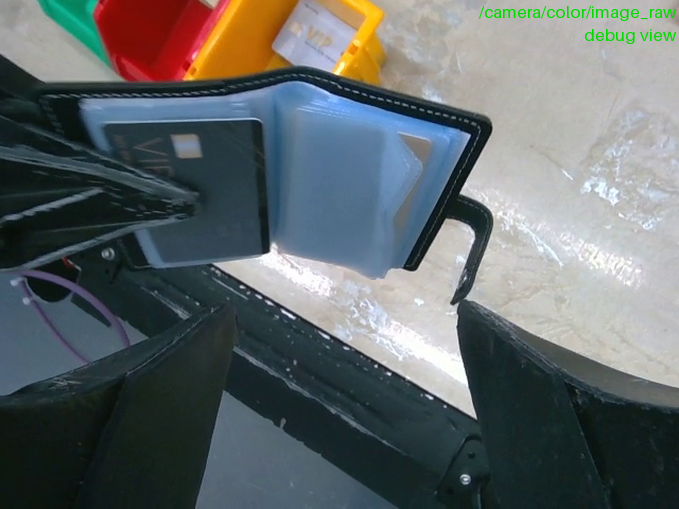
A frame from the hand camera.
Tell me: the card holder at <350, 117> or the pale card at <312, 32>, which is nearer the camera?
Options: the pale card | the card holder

the card holder

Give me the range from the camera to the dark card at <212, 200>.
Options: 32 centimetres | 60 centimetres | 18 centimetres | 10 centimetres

18 centimetres

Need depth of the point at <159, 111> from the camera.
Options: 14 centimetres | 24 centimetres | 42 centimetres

14 centimetres

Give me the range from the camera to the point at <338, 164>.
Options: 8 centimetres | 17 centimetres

17 centimetres

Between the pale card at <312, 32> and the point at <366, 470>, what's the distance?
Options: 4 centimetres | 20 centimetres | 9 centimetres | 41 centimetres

41 centimetres

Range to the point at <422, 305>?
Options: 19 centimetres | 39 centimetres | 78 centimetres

39 centimetres

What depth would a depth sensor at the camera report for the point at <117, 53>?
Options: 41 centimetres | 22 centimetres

41 centimetres

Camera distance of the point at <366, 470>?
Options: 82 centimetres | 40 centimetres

40 centimetres

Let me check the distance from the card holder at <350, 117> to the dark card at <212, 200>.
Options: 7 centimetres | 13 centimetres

7 centimetres

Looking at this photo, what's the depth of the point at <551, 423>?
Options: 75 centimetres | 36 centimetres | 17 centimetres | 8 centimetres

8 centimetres

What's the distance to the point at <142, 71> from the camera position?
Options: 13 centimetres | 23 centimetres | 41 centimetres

41 centimetres

